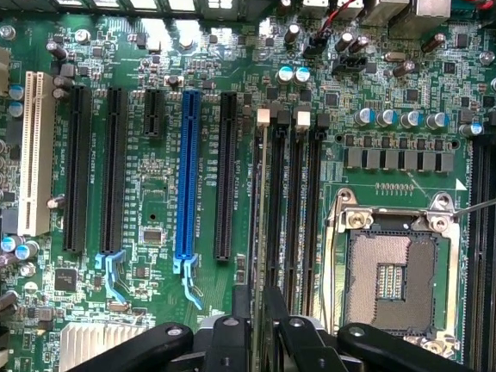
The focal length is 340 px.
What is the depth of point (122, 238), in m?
0.19
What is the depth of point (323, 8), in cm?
17.8
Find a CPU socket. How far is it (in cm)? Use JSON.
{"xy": [390, 280], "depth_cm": 19.0}
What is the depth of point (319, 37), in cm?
17.3
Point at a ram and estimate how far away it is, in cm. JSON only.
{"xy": [258, 218], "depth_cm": 18.9}
